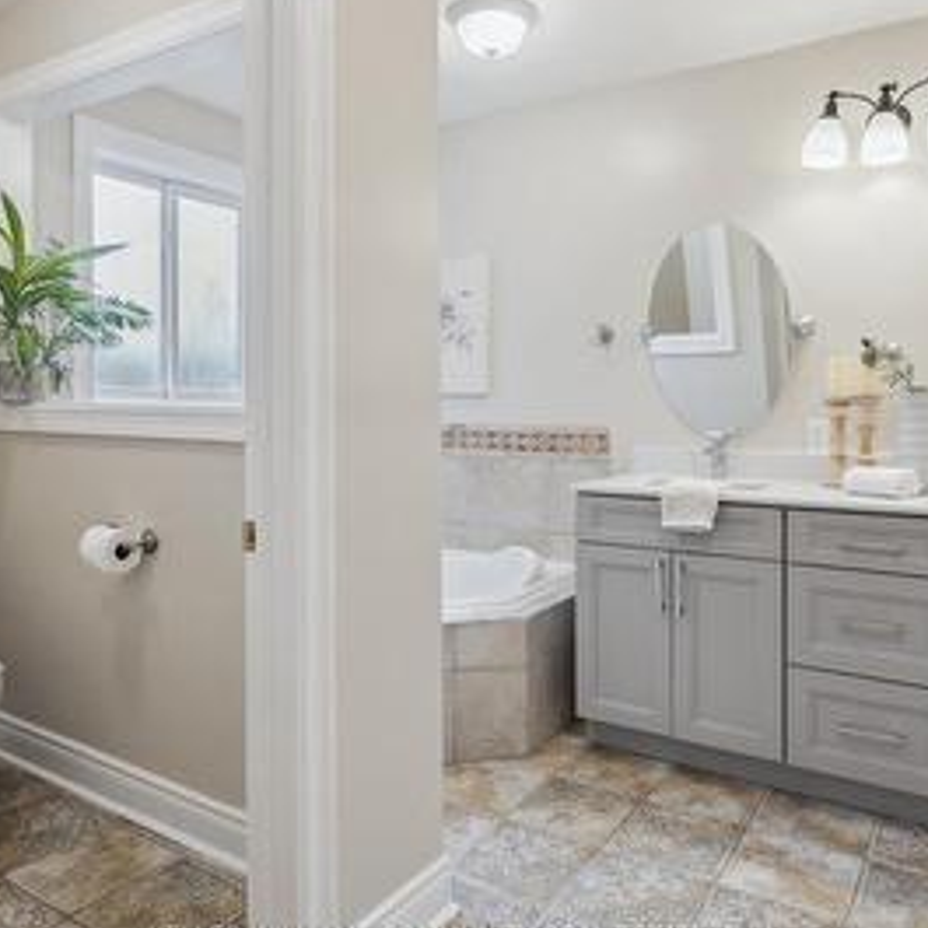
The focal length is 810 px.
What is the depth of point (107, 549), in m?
2.072
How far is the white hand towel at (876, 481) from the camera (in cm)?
237.1
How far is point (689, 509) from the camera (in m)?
2.467
